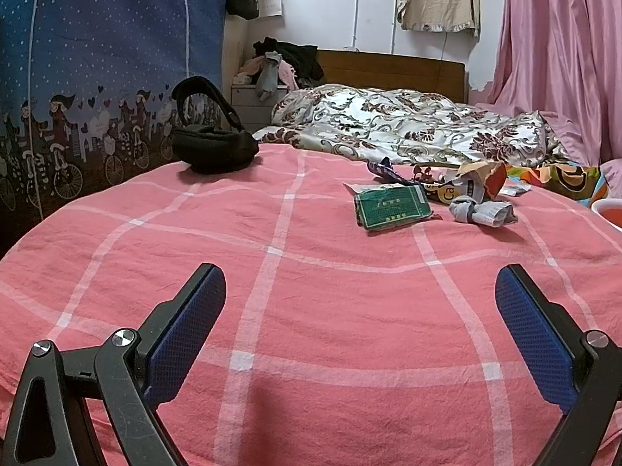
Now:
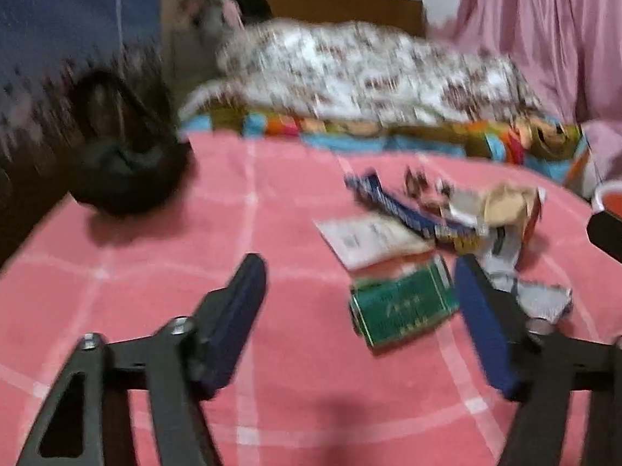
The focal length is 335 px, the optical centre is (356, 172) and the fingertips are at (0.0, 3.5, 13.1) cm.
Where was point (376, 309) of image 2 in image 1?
[371, 201]
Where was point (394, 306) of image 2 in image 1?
[383, 202]
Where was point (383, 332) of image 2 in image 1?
[375, 218]
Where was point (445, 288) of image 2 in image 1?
[421, 203]
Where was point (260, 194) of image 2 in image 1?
[308, 172]
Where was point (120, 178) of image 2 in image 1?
[214, 141]
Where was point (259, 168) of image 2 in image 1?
[309, 162]
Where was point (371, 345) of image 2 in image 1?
[366, 226]
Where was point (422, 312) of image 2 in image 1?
[402, 210]
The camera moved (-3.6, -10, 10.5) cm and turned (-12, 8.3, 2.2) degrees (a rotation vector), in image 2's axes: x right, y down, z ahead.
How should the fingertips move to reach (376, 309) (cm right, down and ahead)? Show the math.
Match in image 1: (371, 201)
Lens distortion: small
Corrected for the turn = (371, 201) rotated by (12, -8.3, -2.2) degrees = (322, 131)
Disparity in y = 131 - 309 = -178 px
Pixels from centre = 131 - 172 = -41 px
Depth = (focal length * move down - pixels from centre * move ahead) / disparity = (335 * (-10) - (-41) * 10.5) / (-178) = (-3350 - (-430.5)) / (-178) = -2919.5 / (-178) = 16.4 cm
Right of the camera: about 1.0 cm
Down from the camera: about 7.1 cm
From the fingertips = (right, down, depth) - fingertips = (1.0, 7.1, 16.4) - (0.0, 3.5, 13.1) = (1.0, 3.6, 3.3) cm
Between the fingers? no
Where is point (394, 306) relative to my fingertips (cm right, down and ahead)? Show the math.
Match in image 1: (383, 202)
Lens distortion: small
Corrected for the turn = (383, 202) rotated by (12, -8.3, -2.2) degrees = (334, 131)
Disparity in y = 131 - 306 = -175 px
Pixels from centre = 131 - 172 = -41 px
Depth = (focal length * move down - pixels from centre * move ahead) / disparity = (335 * (-10) - (-41) * 10.5) / (-175) = (-3350 - (-430.5)) / (-175) = -2919.5 / (-175) = 16.7 cm
Right of the camera: about 2.0 cm
Down from the camera: about 7.1 cm
From the fingertips = (right, down, depth) - fingertips = (2.0, 7.1, 16.7) - (0.0, 3.5, 13.1) = (2.0, 3.6, 3.6) cm
Between the fingers? no
